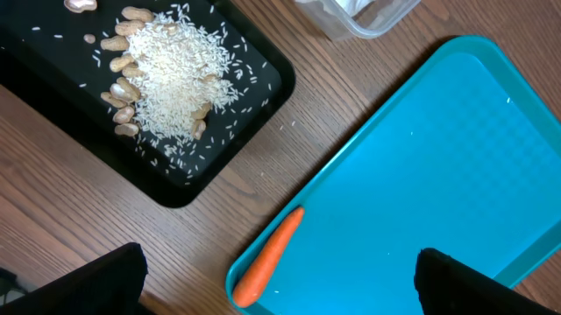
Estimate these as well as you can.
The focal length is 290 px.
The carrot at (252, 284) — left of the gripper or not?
yes
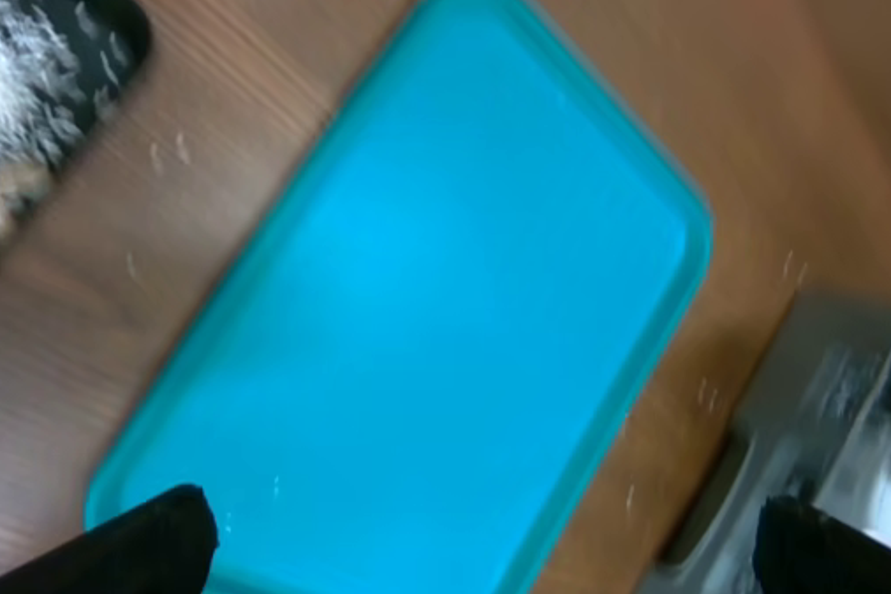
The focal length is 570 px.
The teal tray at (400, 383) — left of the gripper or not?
yes
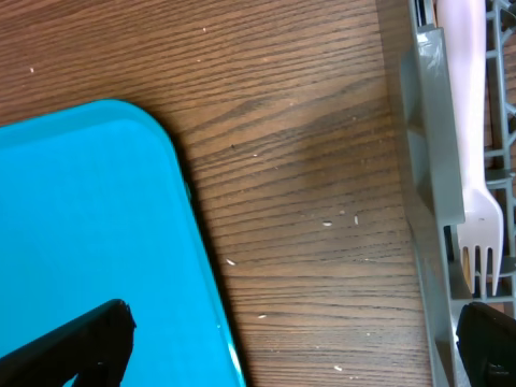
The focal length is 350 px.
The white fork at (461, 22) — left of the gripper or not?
no
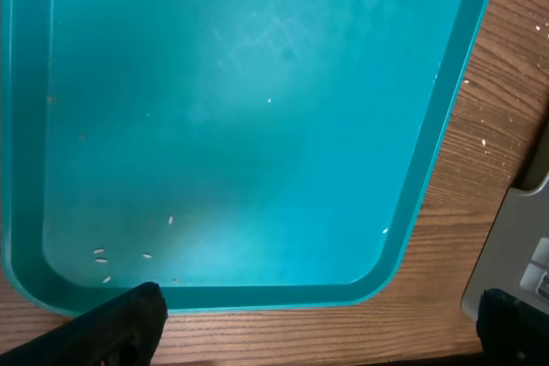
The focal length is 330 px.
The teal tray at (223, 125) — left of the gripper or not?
yes
